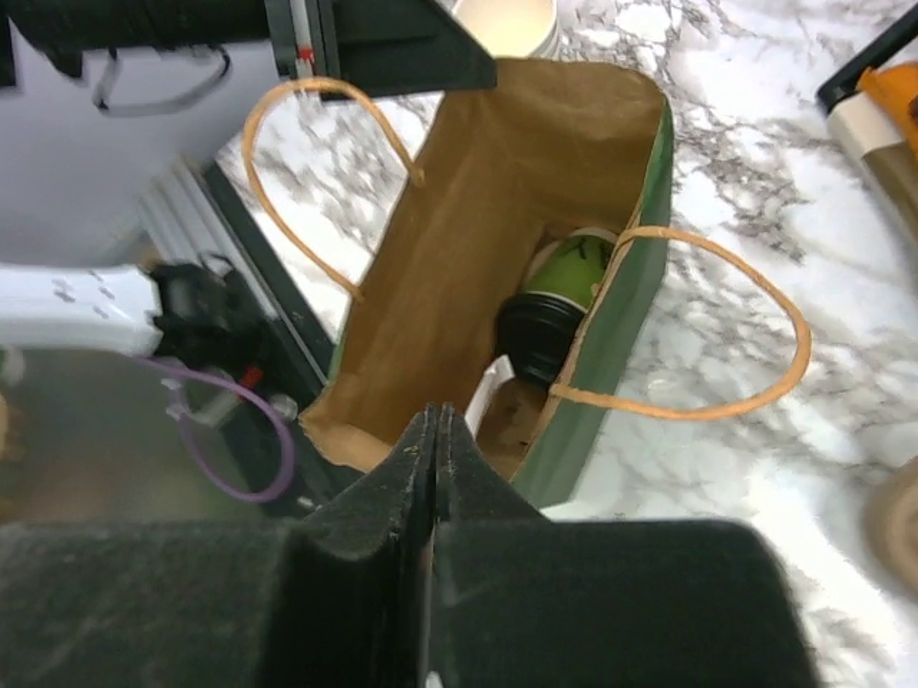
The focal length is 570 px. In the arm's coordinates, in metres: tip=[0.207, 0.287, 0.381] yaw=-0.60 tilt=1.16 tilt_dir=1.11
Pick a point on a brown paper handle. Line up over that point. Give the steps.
Brown paper handle: at (317, 85)
Going straight down, the gripper lands at: (540, 457)
Error right in the image: about -0.068 m
Error up in the image: about 0.150 m
Image right, in the arm's axes = (cos(yaw), sin(yaw)) = (cos(-0.60), sin(-0.60)) = (0.825, -0.565)
Image up, in the arm's axes = (-sin(yaw), cos(yaw)) = (0.565, 0.825)
Move = error right * image right + error up * image up = -0.068 * (0.825, -0.565) + 0.150 * (0.565, 0.825) = (0.029, 0.162) m
New position = tip + move = (0.207, 0.287) + (0.029, 0.162) = (0.236, 0.449) m
Distance to move = sqrt(0.029^2 + 0.162^2) = 0.165 m
Already lined up (within 0.02 m)? 0.165 >= 0.02, so no
